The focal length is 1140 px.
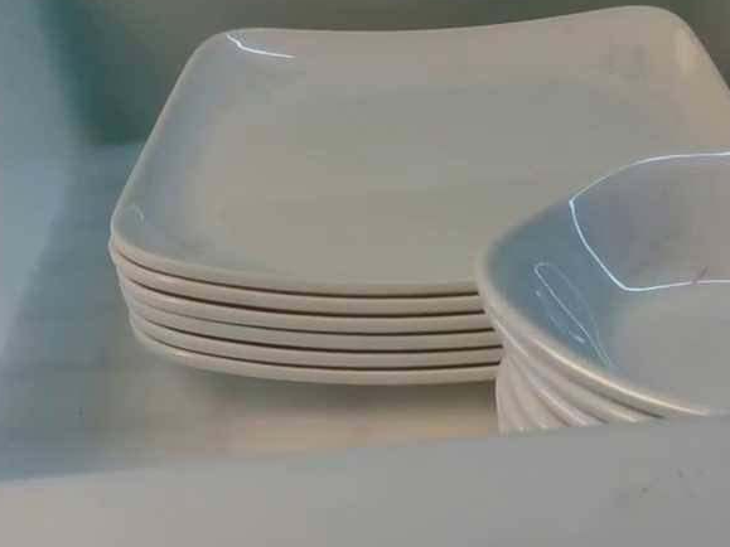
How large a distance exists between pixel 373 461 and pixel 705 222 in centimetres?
18.8

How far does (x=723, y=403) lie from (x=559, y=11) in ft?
1.21

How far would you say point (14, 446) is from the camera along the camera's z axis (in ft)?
1.27

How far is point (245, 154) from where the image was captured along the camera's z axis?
463mm

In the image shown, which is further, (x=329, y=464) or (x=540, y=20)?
(x=540, y=20)

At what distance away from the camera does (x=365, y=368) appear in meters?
0.37

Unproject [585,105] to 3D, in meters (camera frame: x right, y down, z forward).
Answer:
(0.095, -0.072, 0.488)

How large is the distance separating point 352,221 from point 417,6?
208mm

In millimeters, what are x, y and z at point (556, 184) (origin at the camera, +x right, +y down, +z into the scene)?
(73, -34, 434)

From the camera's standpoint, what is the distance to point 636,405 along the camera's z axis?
0.22 meters

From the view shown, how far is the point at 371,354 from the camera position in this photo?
0.36m

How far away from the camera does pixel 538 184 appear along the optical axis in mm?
435

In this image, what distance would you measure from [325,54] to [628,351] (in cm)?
29.8

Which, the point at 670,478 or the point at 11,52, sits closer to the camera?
the point at 670,478

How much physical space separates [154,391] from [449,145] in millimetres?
155

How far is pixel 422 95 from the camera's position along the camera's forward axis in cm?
50.5

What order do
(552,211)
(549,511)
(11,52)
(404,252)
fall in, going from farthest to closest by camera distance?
(11,52) → (404,252) → (552,211) → (549,511)

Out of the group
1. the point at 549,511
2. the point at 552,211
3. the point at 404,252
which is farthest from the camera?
the point at 404,252

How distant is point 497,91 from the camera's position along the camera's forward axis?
50.3 centimetres

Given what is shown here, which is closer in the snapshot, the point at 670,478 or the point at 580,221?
the point at 670,478

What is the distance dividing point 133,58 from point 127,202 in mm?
204

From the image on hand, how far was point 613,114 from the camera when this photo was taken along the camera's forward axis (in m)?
0.48

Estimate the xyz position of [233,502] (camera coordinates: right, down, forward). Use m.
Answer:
(-0.016, 0.028, 0.141)
